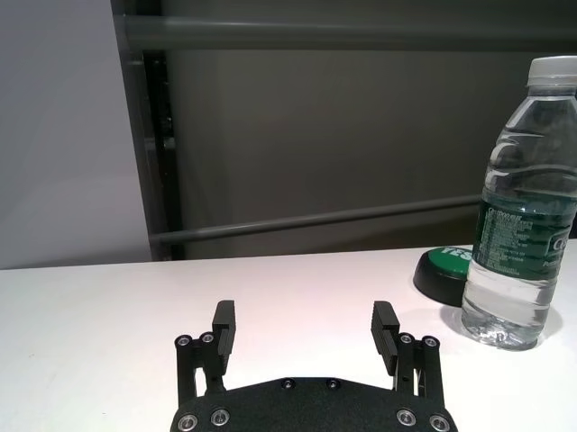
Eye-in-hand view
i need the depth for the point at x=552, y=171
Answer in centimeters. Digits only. 24.2
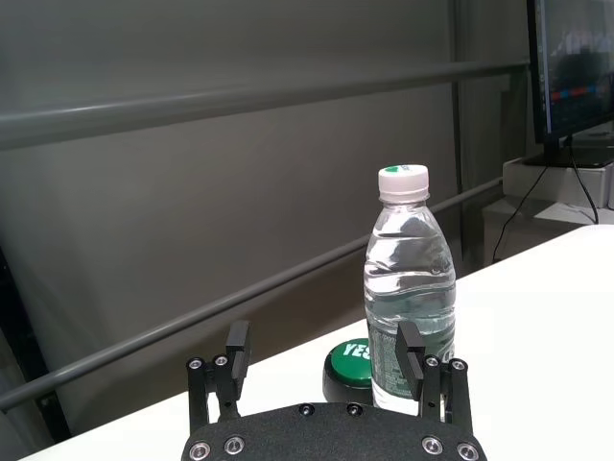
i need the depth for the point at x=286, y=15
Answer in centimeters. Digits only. 85.1
